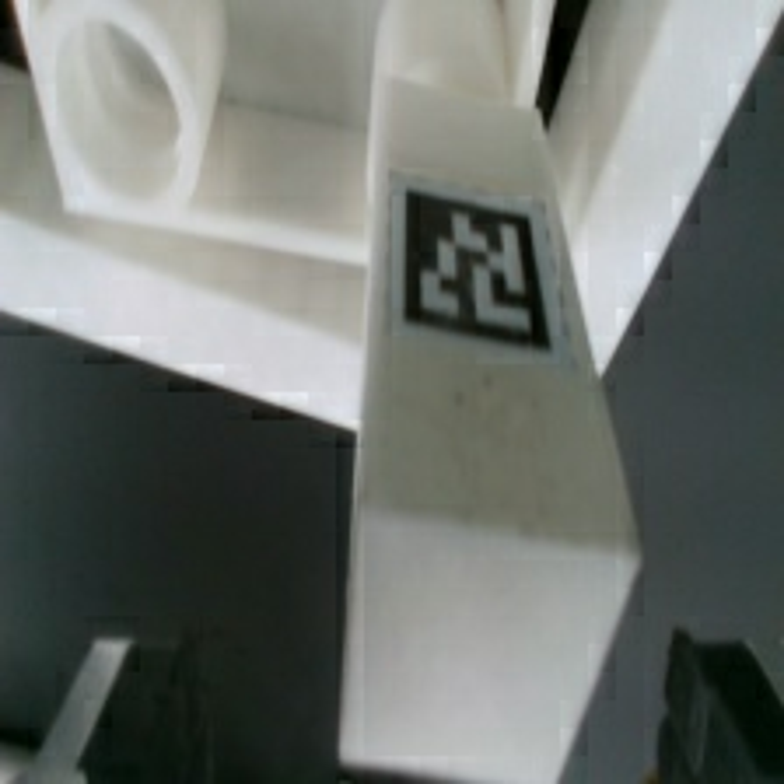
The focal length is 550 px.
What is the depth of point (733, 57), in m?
0.106
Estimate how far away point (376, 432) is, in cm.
6.2
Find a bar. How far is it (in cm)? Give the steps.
Pixel: (474, 386)
Endpoints: (363, 428), (614, 441)
Size in the image = √((614 - 363)² + (441 - 428)²) = 251 px
Physical size ≈ 3.0 cm
Depth = focal length · physical size / size in the image = 550 · 3.0 / 251 = 6.6 cm
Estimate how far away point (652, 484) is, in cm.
21.5
